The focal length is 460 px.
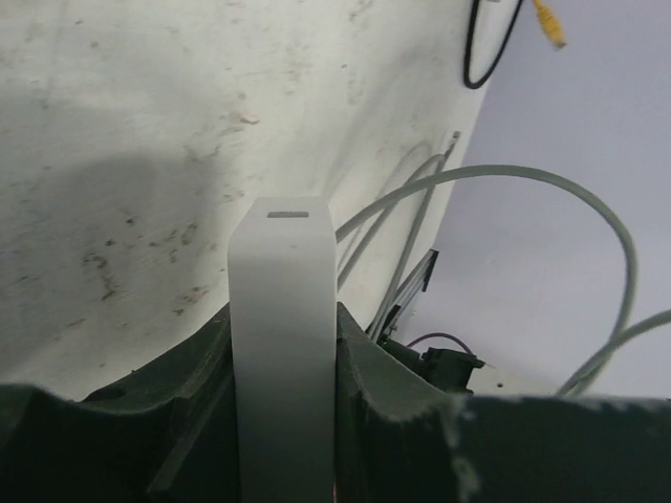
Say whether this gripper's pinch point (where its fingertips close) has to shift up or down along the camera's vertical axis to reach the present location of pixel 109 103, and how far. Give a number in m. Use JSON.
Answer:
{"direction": "up", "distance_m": 0.059}

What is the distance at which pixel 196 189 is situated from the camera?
16.4cm

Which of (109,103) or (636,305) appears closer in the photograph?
(109,103)

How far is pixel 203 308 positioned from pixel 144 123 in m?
0.095

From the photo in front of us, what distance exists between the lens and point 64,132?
0.357 feet

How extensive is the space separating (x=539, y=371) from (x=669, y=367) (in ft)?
0.668

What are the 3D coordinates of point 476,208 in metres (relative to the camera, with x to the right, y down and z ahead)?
(0.245, -0.076, 0.811)

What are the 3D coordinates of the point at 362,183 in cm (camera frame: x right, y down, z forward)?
(1.9, -4.9, 33.6)

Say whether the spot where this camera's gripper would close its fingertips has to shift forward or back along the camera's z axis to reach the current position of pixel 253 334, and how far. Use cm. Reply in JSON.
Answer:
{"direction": "back", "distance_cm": 5.6}

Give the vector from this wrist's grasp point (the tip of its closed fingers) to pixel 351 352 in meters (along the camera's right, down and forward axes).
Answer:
(0.019, 0.002, -0.053)

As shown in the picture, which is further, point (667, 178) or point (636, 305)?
point (636, 305)

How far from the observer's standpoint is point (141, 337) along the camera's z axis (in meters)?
0.168

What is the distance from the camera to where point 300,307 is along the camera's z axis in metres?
0.092

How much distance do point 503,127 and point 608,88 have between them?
0.145 meters

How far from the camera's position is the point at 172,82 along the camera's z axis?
135 millimetres

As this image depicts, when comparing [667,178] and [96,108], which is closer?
[96,108]

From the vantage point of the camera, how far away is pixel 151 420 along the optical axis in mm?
50

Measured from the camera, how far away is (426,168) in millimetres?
515

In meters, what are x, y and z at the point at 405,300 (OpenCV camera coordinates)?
(0.116, 0.083, 0.776)

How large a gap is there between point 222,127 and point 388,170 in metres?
0.235

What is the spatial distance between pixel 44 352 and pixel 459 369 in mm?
533

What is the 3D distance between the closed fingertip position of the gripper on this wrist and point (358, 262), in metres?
0.261

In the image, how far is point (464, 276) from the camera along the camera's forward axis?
0.871 m

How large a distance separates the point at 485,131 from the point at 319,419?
0.738 meters

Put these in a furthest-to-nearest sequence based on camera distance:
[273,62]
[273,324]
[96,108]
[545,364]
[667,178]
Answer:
[545,364] → [667,178] → [273,62] → [96,108] → [273,324]

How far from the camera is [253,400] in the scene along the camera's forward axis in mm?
96

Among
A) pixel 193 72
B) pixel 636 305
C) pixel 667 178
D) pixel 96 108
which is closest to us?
pixel 96 108
